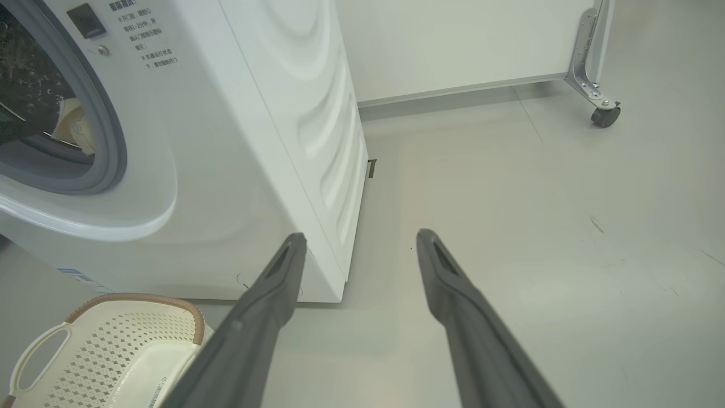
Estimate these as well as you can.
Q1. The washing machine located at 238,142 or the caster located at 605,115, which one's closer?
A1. The washing machine is nearer.

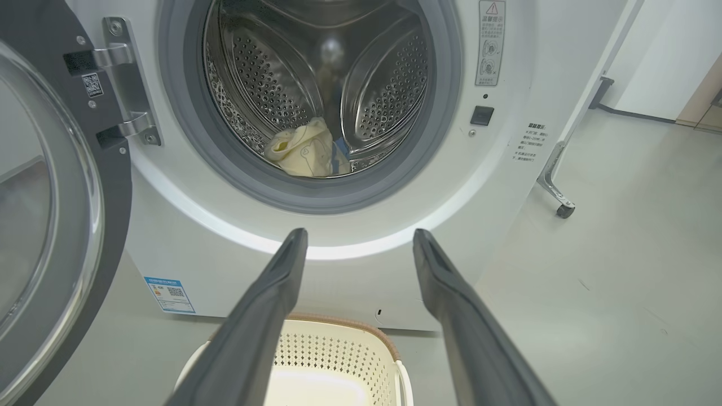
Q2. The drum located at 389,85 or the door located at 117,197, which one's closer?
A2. The door is nearer.

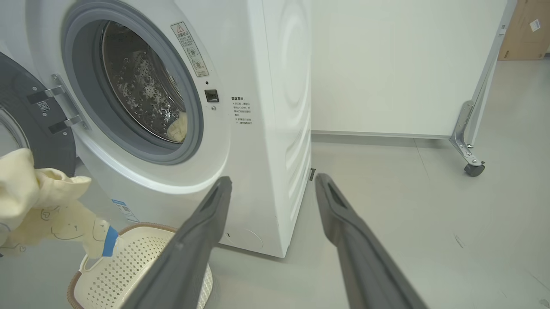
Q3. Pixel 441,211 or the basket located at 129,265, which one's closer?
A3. The basket located at 129,265 is nearer.

